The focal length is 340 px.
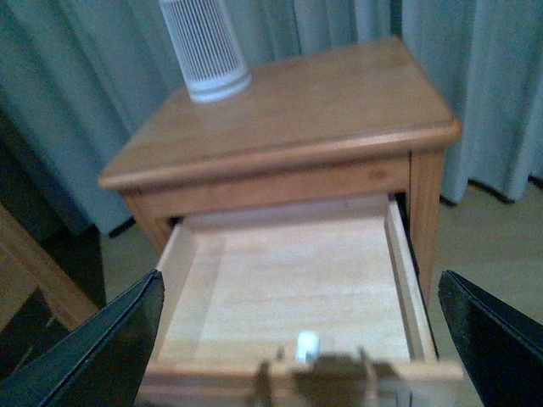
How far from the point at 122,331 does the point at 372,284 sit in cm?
37.2

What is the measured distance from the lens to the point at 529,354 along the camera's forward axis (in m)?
0.070

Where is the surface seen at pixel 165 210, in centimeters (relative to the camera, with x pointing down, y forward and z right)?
(0.5, 50.2, -15.8)

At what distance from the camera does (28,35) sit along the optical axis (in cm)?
82.5

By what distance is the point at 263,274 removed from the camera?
46.2 cm

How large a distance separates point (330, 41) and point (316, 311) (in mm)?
619

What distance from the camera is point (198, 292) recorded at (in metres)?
0.469

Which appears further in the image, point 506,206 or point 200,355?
point 506,206

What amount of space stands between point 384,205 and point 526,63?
54.1cm

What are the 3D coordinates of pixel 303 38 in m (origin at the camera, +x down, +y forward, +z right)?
(-0.371, 0.736, 0.069)

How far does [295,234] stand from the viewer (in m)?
0.503

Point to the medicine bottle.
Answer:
(305,344)

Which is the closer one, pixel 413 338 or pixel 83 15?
pixel 413 338

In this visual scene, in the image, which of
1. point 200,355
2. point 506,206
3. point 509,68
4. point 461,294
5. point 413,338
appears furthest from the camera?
point 506,206

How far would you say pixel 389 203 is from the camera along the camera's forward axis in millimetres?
448

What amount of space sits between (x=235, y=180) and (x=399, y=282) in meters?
0.240

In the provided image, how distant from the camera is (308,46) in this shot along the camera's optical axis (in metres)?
0.748

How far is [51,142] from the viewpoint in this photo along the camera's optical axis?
98.2 cm
